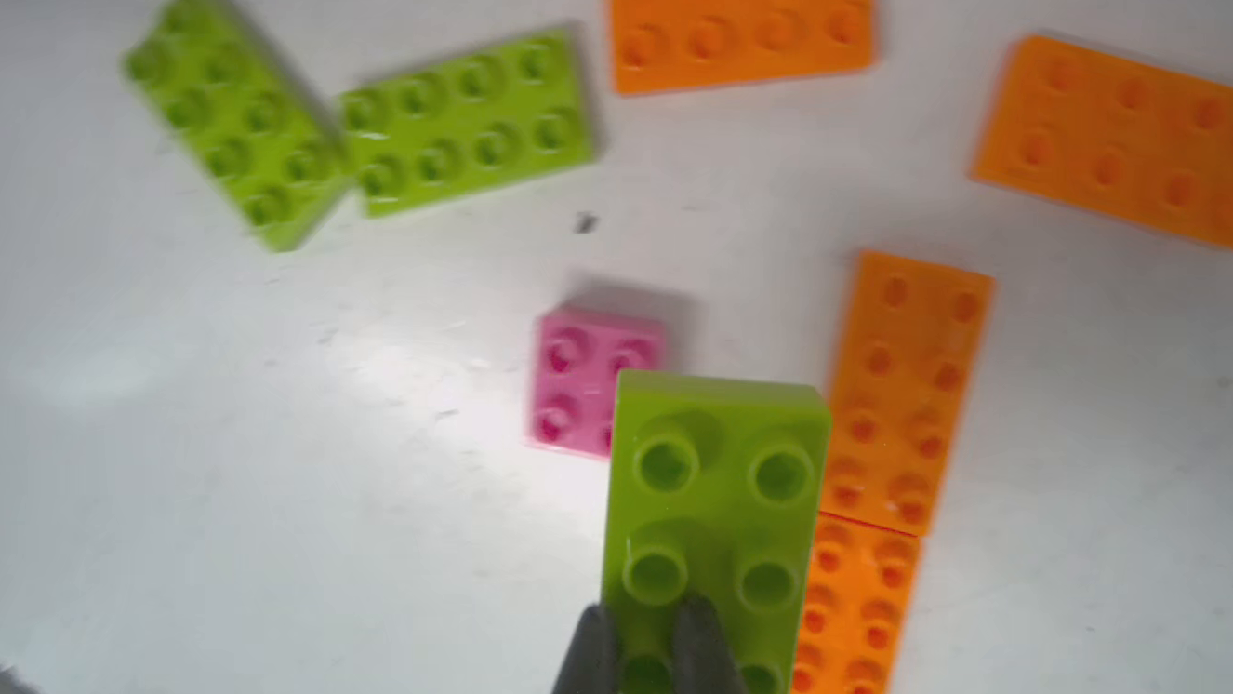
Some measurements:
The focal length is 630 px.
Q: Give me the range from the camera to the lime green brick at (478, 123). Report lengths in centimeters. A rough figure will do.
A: That's 16 cm.
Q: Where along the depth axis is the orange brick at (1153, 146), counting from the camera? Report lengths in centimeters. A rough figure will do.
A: It's 14 cm away.
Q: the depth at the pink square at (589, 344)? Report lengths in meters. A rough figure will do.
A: Somewhere near 0.15 m.
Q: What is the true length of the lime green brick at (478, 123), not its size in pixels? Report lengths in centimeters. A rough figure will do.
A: Approximately 6 cm.
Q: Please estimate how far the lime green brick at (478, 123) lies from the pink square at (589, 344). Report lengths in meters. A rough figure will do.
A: It's about 0.06 m.
